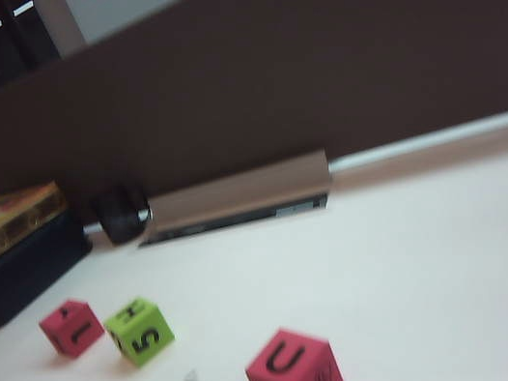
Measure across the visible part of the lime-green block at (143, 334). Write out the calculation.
True size ≈ 6.6 cm
Edge pixels: (123, 307), (156, 353)
Size in pixels = √((156 − 123)² + (353 − 307)²) = 57 px
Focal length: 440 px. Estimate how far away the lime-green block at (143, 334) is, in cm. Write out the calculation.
Depth = focal length × true size / size in pixels = 440 × 6.6 / 57 = 50.9 cm
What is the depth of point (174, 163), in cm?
85.2
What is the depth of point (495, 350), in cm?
34.2
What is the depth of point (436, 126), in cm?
68.2
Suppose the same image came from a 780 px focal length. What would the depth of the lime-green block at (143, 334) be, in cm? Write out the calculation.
Depth = focal length × true size / size in pixels = 780 × 6.6 / 57 = 90.3 cm
